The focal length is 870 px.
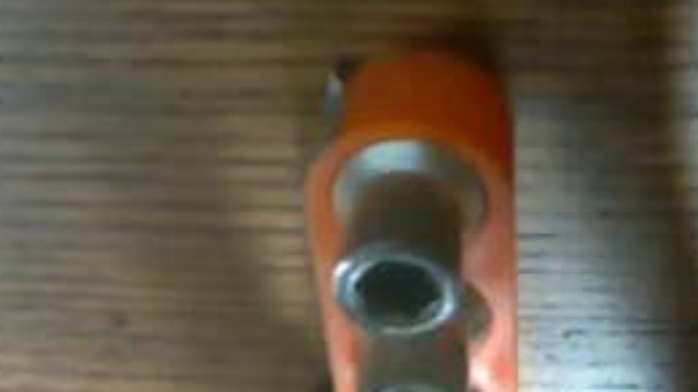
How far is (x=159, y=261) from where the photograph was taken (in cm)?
9.0

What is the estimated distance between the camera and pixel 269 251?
87 mm

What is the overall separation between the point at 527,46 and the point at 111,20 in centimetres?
3.4

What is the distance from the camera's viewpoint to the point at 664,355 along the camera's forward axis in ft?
0.294

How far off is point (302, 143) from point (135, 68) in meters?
0.015

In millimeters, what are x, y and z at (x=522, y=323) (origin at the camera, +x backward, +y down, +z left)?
(-89, 13, -18)

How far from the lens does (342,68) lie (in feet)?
0.241

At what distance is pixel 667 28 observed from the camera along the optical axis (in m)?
0.067

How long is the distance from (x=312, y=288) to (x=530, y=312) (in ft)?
0.072

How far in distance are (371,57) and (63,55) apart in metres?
0.026

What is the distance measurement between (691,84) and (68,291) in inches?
2.50

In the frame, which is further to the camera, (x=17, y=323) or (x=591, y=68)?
(x=17, y=323)

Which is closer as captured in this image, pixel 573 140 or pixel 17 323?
pixel 573 140

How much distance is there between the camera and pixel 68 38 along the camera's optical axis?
76 mm

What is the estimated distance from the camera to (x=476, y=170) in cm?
6.5

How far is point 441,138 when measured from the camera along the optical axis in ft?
0.208

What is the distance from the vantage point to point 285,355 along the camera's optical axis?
9.6 centimetres

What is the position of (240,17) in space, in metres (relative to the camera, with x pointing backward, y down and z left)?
(-0.072, -0.015, 0.008)

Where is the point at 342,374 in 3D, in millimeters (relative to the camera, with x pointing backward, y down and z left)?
(-82, 16, 0)

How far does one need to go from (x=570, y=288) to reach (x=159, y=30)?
1.78 inches
